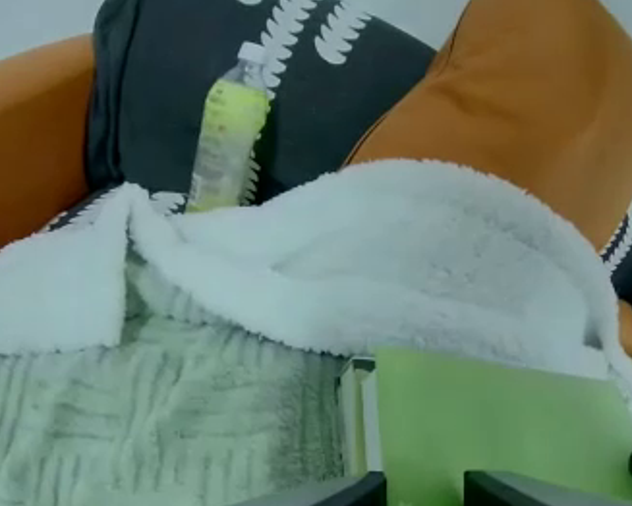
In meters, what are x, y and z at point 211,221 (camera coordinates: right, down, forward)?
(-0.096, -0.031, 0.289)

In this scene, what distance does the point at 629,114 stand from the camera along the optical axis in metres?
0.22

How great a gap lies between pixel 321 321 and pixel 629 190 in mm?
425

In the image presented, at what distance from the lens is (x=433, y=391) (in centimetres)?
11.1

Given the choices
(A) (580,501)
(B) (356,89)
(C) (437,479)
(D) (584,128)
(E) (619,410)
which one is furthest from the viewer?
(B) (356,89)

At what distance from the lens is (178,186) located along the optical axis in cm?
43.3

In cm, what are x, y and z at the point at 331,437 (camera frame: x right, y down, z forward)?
(0.3, 12.1, 17.3)

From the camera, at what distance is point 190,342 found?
22.3 cm

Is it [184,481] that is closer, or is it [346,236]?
[184,481]

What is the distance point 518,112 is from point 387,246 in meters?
0.18

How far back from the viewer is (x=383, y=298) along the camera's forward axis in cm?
22.0

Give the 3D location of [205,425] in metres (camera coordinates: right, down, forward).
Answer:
(-0.080, 0.106, 0.177)

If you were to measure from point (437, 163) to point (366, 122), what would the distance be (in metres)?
0.17

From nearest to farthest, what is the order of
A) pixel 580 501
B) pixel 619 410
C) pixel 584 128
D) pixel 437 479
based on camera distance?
pixel 580 501
pixel 437 479
pixel 619 410
pixel 584 128

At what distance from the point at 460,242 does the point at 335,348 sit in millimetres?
135

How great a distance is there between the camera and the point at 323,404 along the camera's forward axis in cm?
19.1

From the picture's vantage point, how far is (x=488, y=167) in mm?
234

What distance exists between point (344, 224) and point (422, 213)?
0.06 m

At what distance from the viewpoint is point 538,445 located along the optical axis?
0.09 m

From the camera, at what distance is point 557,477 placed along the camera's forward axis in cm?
8.2

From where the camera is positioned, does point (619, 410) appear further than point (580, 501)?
Yes

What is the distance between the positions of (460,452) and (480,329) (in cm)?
14.8
